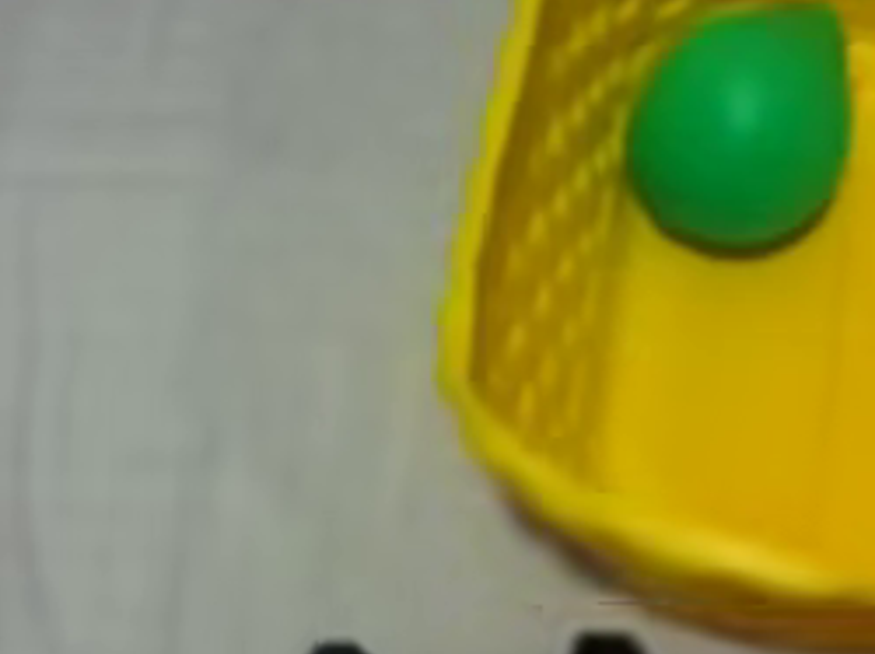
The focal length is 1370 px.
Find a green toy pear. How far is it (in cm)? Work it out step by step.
Pixel: (736, 127)
Endpoints: (738, 12), (738, 257)
Size in the image = 257 - 12 = 245 px
True size ~ 6.9 cm
Depth = focal length * true size / size in the image = 1370 * 6.9 / 245 = 38.6 cm
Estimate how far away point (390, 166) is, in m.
0.412
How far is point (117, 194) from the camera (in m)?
0.416
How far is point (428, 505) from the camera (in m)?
0.369
